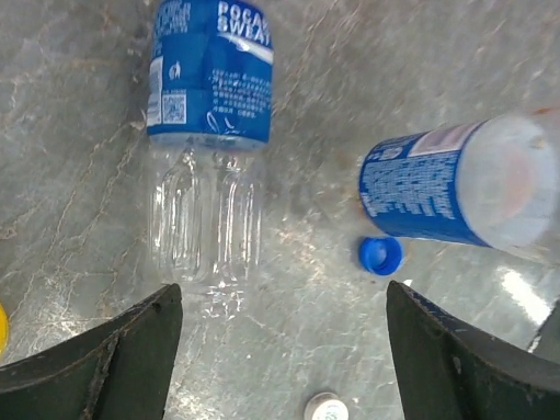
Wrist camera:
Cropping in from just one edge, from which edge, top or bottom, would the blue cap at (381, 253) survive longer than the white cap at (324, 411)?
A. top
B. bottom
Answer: B. bottom
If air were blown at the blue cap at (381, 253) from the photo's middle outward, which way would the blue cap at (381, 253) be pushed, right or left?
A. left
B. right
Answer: B. right
